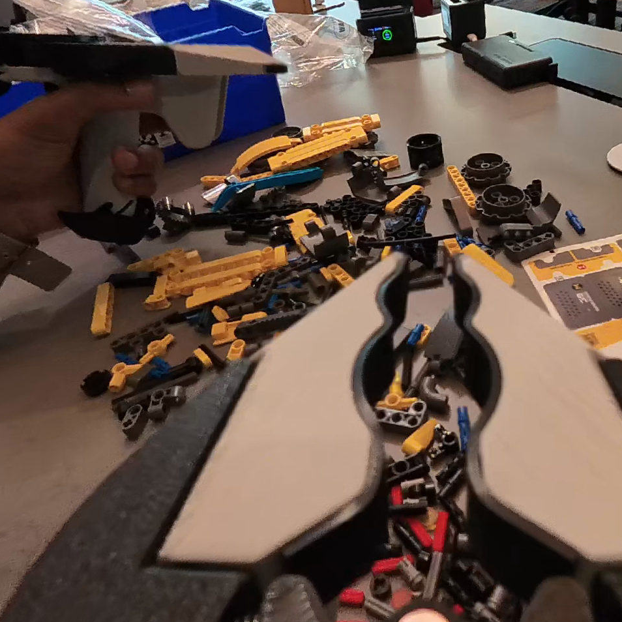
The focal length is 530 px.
<question>What distance is there between the point at (433,51) and the point at (241,349)? (Unit: cm) A rough figure will do. Just the number.</question>
<answer>57</answer>
<question>Depth to the point at (34,576), please. (Unit: cm) A rough figure will do. Just the number.</question>
<answer>7</answer>
<question>Estimate depth: the point at (581,557). (Unit: cm) A rough figure will do. Just the number.</question>
<answer>6</answer>
